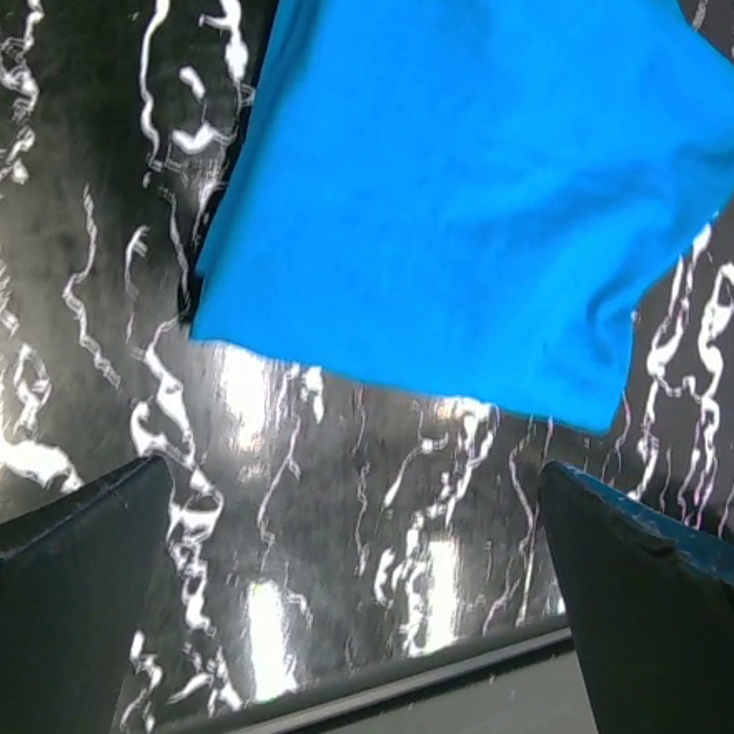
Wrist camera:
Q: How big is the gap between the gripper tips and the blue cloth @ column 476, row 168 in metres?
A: 0.176 m.
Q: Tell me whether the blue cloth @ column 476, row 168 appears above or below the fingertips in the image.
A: Above.
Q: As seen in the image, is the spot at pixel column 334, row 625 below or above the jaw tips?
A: Below.
